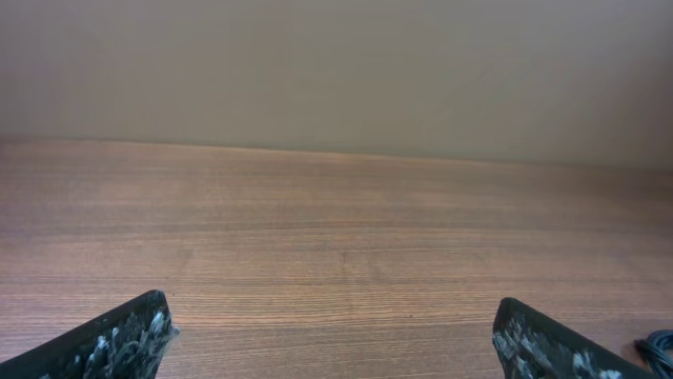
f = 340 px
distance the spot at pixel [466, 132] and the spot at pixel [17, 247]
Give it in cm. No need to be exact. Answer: Around 67cm.
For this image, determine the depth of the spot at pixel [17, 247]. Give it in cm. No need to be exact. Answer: Around 34cm.
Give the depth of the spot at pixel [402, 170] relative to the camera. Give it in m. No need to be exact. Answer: Around 0.60m.
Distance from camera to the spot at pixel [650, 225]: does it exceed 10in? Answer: Yes.
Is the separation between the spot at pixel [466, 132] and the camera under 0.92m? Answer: Yes.
